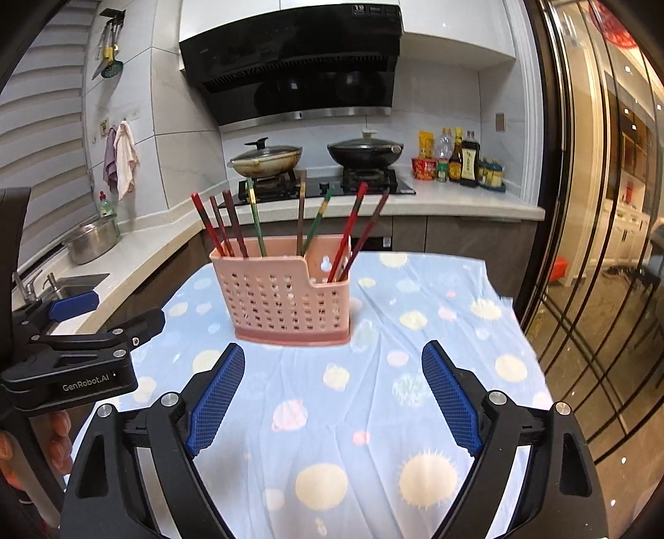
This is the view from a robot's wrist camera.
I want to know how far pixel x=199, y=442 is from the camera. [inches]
About 2.4 in.
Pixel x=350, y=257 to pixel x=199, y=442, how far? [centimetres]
About 29.6 cm.
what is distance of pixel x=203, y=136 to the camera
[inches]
About 39.1 in.
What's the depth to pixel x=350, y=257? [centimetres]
About 33.9 cm.
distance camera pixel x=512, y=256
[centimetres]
About 86.0 cm.
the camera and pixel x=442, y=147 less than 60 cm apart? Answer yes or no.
No.
